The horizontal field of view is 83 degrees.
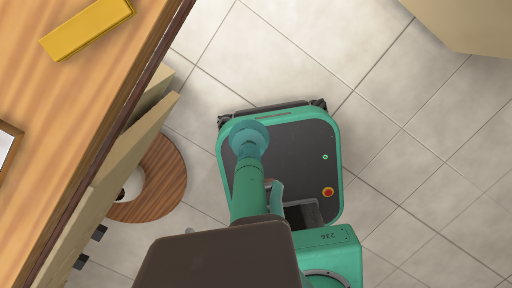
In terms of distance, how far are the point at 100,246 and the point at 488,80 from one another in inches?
84.06

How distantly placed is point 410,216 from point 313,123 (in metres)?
0.940

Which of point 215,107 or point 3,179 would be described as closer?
point 3,179

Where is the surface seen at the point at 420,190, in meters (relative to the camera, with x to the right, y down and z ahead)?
(0.874, 0.247, 1.532)

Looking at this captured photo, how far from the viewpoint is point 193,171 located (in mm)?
1450

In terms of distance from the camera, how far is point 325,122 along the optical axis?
43.10 inches

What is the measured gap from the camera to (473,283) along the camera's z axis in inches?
71.11

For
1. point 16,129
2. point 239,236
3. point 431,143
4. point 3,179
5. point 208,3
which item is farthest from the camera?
point 431,143

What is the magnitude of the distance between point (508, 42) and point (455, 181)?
0.871 meters

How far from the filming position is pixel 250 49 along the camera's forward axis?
1.235 metres

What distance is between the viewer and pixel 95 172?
496 mm

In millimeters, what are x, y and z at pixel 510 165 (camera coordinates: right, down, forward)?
(1314, 111, 1490)

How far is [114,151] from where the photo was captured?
637mm

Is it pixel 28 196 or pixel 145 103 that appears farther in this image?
pixel 145 103

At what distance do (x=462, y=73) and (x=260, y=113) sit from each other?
0.941 meters

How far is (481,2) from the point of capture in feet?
2.575

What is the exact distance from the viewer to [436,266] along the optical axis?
1743 mm

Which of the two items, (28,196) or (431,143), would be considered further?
(431,143)

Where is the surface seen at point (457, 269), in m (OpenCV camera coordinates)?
(1.227, 0.764, 1.757)

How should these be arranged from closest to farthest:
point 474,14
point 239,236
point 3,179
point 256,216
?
point 239,236 < point 256,216 < point 3,179 < point 474,14

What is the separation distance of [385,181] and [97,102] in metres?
1.457

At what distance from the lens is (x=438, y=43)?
1.248 m

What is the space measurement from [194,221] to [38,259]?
1.039m
